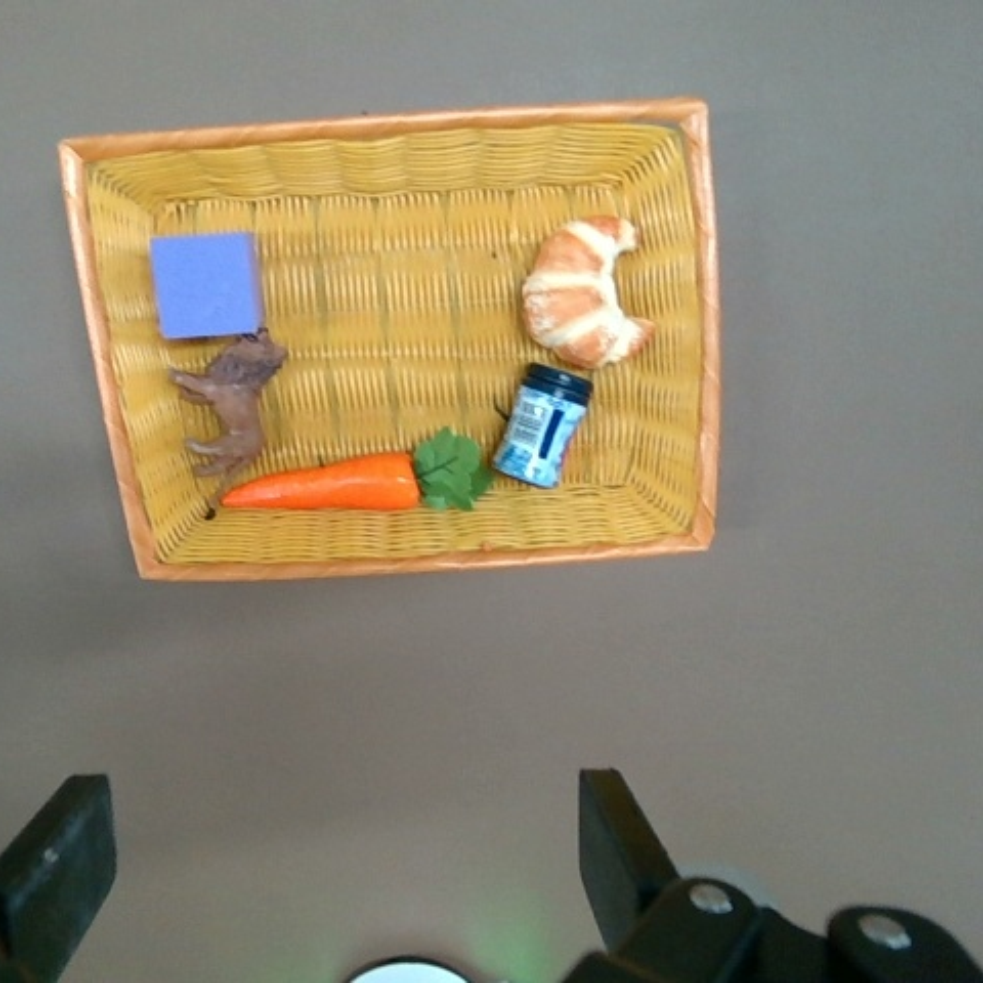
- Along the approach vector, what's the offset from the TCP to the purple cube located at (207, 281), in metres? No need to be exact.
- 0.34m
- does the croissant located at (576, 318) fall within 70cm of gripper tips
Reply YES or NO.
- YES
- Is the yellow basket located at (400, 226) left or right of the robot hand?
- right
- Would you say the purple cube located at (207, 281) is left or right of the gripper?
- left
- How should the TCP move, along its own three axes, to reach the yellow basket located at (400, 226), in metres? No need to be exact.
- 0.01m to the right, then 0.20m up, then 0.40m forward
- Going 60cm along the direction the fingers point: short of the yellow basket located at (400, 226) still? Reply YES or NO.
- NO
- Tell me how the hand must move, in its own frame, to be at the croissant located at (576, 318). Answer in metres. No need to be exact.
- 0.13m to the right, then 0.13m up, then 0.36m forward
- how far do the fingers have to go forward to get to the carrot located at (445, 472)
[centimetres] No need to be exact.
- 38cm
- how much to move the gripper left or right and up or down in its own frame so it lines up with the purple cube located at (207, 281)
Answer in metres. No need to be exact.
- 0.10m to the left, then 0.15m up
